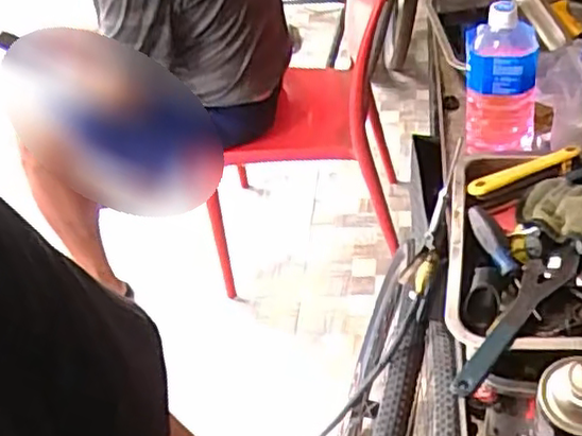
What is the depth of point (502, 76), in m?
0.80
